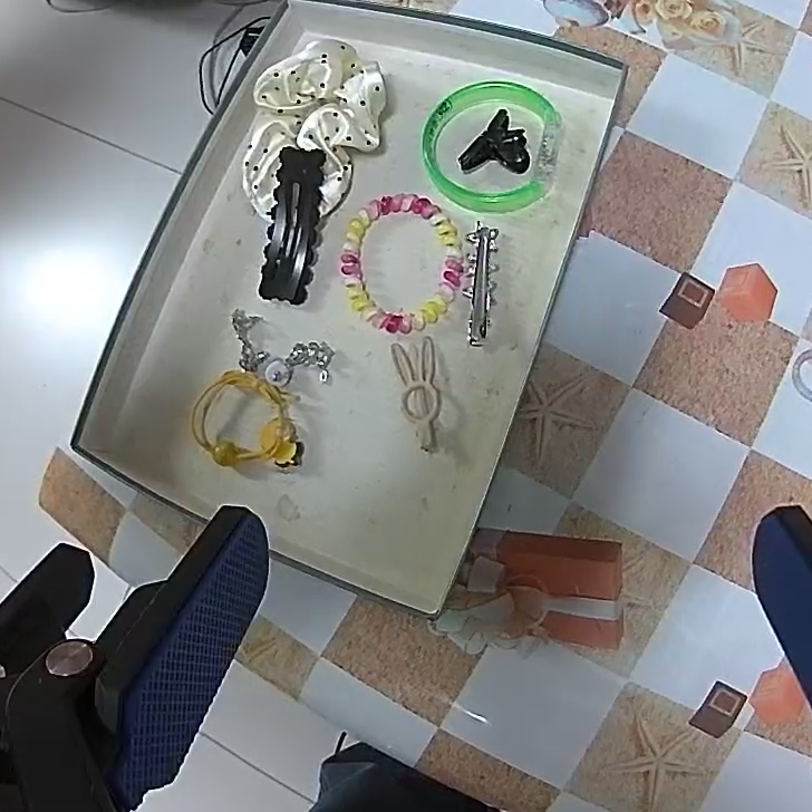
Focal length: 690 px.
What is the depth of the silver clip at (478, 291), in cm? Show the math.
True size ≈ 6.1 cm
Edges: (475, 346), (483, 226)
Size in pixels = √((483 − 475)² + (346 − 226)²) = 120 px
Distance = focal length × true size / size in pixels = 690 × 6.1 / 120 = 35.1 cm
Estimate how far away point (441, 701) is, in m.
0.29
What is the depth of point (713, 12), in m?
0.39
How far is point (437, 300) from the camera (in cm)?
33.9
